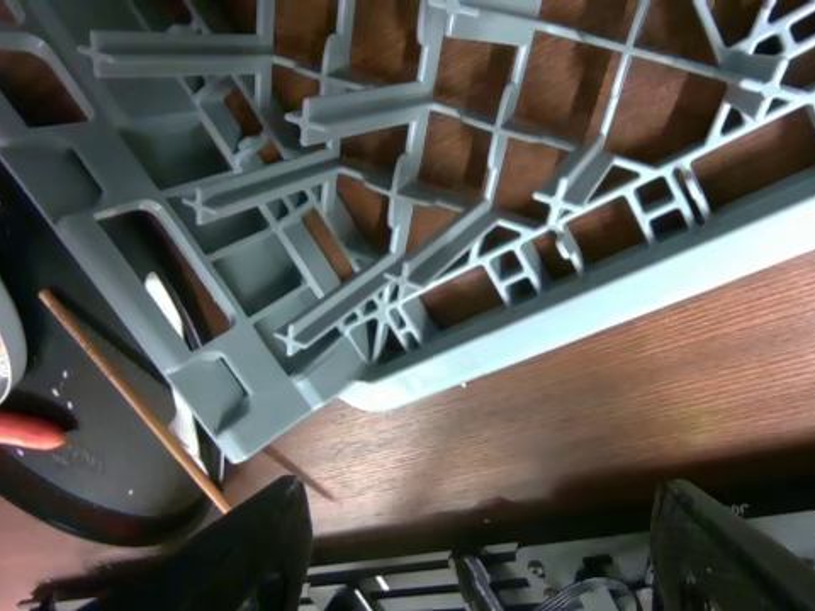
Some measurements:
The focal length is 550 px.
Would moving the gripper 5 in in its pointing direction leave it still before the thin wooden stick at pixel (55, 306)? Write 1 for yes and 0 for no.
1

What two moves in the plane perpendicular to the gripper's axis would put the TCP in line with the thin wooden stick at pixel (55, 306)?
11.3 in left / 3.2 in down

